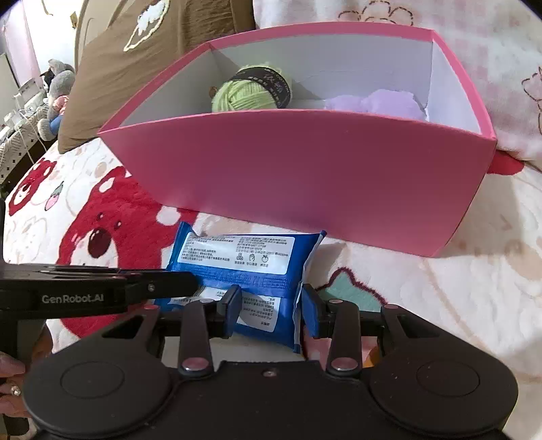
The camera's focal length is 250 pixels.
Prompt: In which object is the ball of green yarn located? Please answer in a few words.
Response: In the pink box.

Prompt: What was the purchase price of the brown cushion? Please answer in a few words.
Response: The photo cannot show that.

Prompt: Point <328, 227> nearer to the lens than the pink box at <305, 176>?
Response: Nope.

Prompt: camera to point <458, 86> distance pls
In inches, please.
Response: 4.3 in.

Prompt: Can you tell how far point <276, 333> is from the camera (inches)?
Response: 5.2 in.

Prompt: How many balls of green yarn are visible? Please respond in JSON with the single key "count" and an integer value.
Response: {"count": 1}

